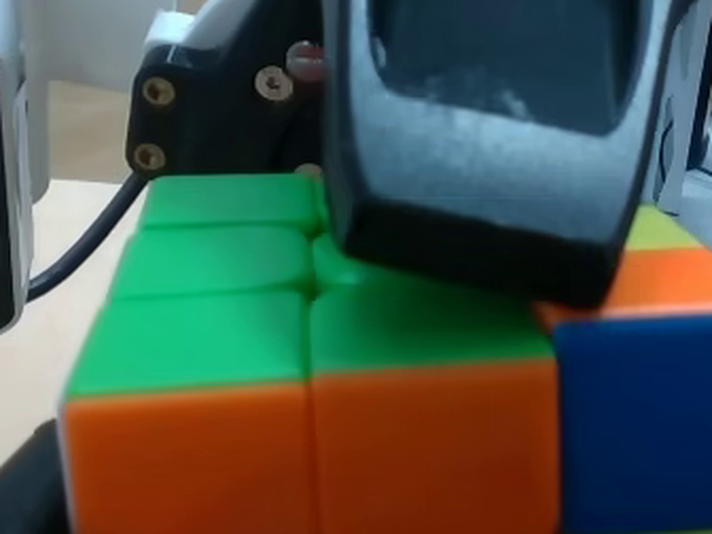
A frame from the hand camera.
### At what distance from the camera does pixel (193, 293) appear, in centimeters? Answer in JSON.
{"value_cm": 10.7}

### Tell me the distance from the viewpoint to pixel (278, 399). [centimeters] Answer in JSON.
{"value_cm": 8.9}

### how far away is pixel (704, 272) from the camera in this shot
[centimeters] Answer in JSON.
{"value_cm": 10.1}

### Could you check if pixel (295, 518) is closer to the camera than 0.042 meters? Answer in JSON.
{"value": false}

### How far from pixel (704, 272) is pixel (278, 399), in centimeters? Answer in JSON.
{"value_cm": 3.6}

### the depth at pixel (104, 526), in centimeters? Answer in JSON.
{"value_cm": 9.1}

